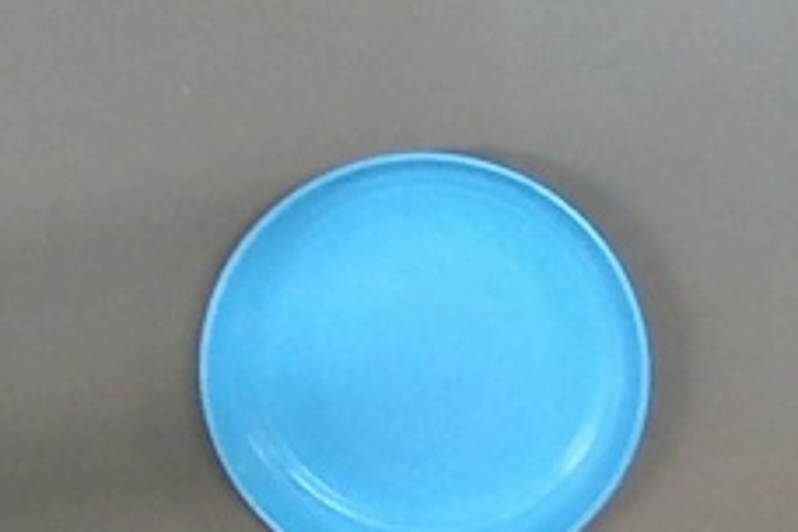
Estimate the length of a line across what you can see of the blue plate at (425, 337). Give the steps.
Actual size ≈ 19.9 cm
Edges: (201, 371), (649, 371)
Apparent size = 649 − 201 = 448 px
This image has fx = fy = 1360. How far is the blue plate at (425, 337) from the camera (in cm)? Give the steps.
Depth = focal length × actual size / apparent size = 1360 × 19.9 / 448 = 60.4 cm
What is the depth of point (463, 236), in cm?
60.7
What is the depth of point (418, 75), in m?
0.605
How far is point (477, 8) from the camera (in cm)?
60.2
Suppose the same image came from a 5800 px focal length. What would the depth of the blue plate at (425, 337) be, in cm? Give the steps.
Depth = focal length × actual size / apparent size = 5800 × 19.9 / 448 = 257.6 cm
